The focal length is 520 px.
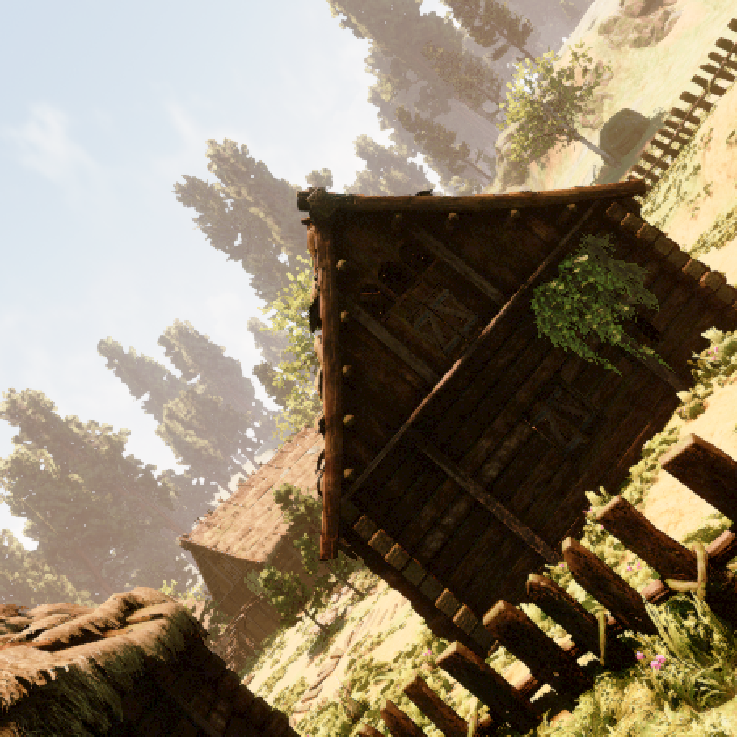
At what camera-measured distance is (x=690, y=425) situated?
27.9 ft

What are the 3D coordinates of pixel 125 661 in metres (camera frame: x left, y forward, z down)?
(2.60, 5.88, 3.15)

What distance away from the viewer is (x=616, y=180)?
3509 cm

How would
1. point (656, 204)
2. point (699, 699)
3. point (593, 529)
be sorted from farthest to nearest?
1. point (656, 204)
2. point (593, 529)
3. point (699, 699)

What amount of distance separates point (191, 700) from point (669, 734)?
7509 mm

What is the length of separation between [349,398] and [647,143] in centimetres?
3471

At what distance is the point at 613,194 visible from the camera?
389 inches

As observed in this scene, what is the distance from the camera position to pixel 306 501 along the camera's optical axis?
2965cm

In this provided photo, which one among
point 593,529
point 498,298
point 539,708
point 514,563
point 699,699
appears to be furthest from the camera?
point 498,298

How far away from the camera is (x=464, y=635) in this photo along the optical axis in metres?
8.89

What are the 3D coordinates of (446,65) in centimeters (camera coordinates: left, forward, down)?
(-1051, 6604, -4011)

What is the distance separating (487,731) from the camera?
4.48 metres

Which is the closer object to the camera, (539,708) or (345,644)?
(539,708)

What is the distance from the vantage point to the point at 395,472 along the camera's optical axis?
9.32 metres

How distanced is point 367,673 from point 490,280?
30.6 feet

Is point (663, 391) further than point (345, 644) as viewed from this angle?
No

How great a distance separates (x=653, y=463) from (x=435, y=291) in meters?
5.00

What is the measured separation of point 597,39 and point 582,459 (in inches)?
2132

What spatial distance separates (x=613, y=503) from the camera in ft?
11.2

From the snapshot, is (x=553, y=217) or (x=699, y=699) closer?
(x=699, y=699)

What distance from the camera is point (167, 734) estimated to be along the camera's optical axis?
6.98m

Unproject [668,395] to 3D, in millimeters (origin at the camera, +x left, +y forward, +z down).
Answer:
(-5687, 9506, 481)

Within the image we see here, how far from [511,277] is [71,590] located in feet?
281
